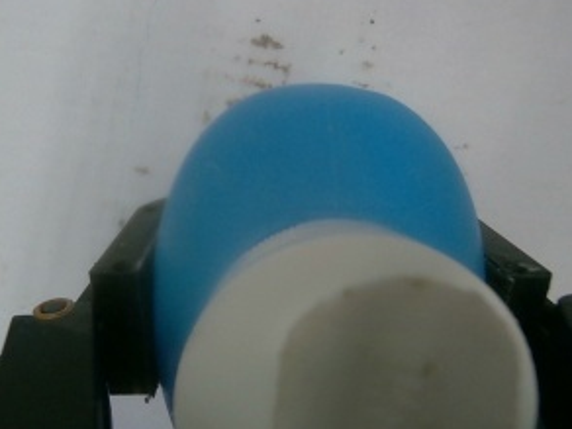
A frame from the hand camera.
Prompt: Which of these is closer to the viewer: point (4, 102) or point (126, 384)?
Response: point (126, 384)

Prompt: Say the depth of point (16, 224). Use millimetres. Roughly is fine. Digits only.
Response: 224

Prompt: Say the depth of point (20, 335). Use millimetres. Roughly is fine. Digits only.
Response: 66

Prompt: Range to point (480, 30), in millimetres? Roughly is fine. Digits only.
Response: 228

